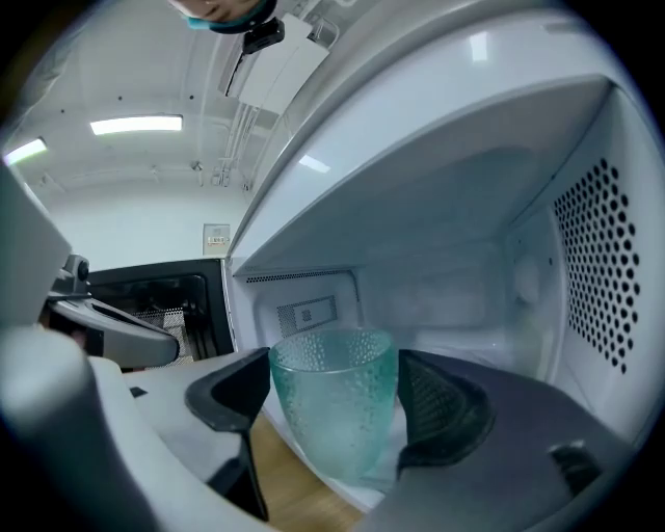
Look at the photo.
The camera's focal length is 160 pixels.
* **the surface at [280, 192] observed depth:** 66 mm.
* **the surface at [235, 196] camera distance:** 2502 mm.
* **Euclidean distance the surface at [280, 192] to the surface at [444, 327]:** 309 mm.
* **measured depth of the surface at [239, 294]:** 184 mm.
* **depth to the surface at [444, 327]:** 233 mm.
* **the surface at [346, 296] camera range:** 334 mm.
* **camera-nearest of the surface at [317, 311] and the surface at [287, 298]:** The surface at [287, 298].
